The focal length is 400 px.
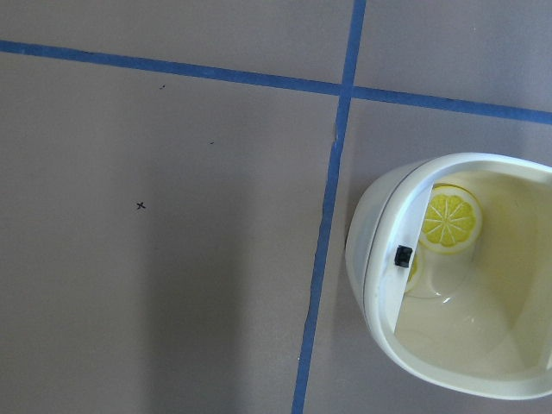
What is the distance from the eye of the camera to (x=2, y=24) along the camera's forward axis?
1.151 ft

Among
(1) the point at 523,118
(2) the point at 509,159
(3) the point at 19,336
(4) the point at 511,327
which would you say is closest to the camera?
(2) the point at 509,159

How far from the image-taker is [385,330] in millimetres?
223

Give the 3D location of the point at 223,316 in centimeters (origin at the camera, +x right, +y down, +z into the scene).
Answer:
(-4.9, 10.1, 36.3)

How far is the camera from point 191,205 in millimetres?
357

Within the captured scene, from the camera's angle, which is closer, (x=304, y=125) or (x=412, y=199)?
(x=412, y=199)

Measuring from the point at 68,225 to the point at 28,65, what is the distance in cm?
14.6

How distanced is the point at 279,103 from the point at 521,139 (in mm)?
210

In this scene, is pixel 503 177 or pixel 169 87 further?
pixel 169 87

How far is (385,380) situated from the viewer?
0.363 meters

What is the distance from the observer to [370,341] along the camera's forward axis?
360 millimetres

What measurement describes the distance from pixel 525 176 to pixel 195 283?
0.883 feet

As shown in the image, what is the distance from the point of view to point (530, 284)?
290mm

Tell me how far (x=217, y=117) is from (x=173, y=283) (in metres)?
0.154

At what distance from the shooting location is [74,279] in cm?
36.5

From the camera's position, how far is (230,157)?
352 millimetres

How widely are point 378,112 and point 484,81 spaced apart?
9.3 centimetres

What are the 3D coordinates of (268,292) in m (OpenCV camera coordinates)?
(-0.008, 0.079, 0.360)

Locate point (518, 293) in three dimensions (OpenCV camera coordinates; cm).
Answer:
(18.2, 6.6, 29.9)

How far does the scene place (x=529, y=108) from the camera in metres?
0.339

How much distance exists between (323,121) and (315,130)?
1.1 centimetres

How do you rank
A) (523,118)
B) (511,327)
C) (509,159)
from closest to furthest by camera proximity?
(509,159) → (511,327) → (523,118)

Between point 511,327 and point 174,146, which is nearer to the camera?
point 511,327
